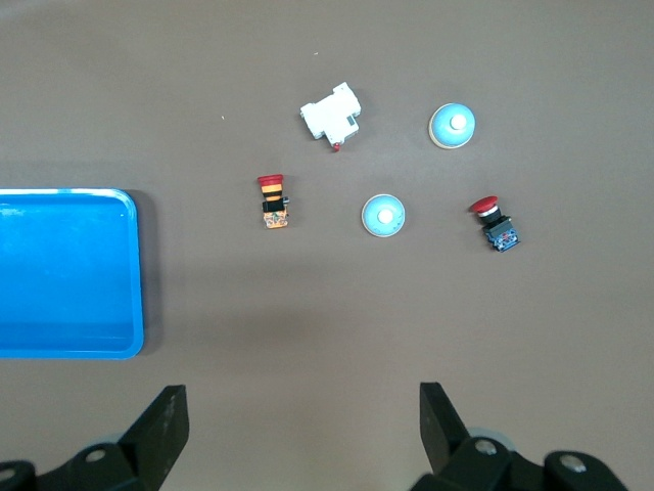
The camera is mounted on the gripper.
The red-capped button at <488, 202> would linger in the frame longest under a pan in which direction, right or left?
Right
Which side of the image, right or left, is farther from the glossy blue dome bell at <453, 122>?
Left
